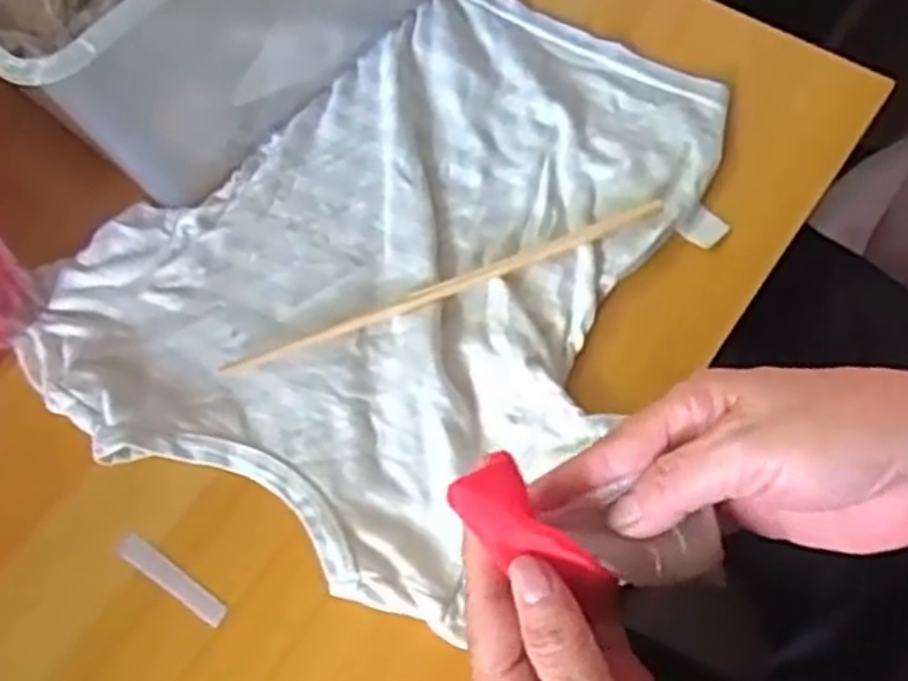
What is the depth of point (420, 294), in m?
0.450
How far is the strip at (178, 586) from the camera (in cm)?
41.3
